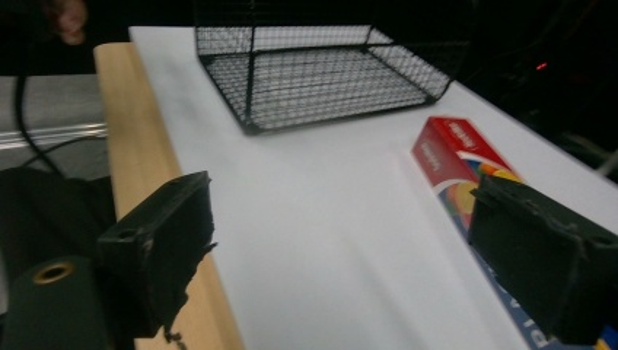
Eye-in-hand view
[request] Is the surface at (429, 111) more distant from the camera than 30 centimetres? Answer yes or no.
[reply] yes
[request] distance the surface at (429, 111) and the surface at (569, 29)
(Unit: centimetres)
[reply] 178.0 centimetres
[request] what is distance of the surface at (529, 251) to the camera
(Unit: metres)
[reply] 0.072 metres
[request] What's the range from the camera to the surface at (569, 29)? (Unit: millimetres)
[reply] 1638 millimetres
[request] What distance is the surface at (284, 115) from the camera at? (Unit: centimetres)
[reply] 39.8 centimetres
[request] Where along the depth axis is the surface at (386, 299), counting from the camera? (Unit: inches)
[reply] 9.5 inches
